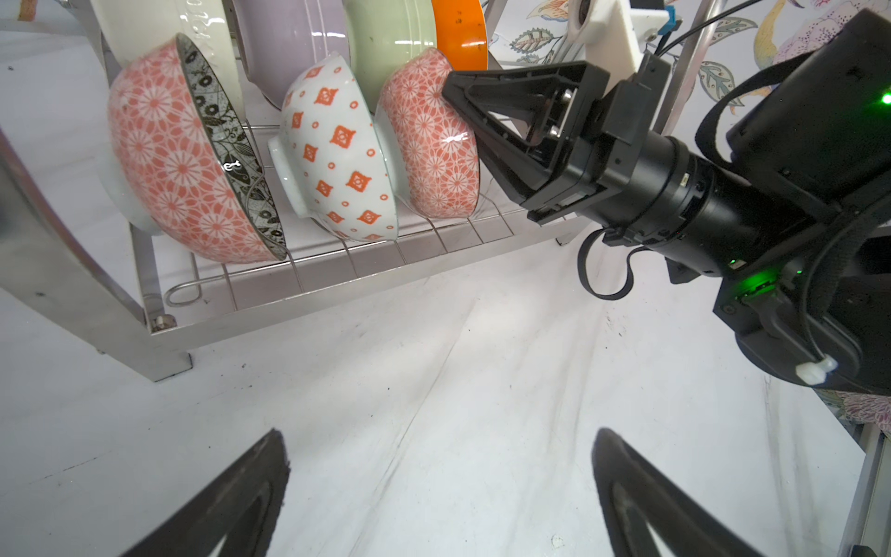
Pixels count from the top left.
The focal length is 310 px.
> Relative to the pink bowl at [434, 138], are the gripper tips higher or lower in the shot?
Lower
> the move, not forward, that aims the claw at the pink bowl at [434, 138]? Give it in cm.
Left: 0.2 cm; up: 6.9 cm
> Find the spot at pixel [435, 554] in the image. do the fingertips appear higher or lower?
Higher
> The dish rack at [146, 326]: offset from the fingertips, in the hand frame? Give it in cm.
Left: 13.6 cm; up: 0.0 cm; forward: 6.0 cm
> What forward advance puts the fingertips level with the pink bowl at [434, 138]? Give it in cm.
Approximately 14.8 cm
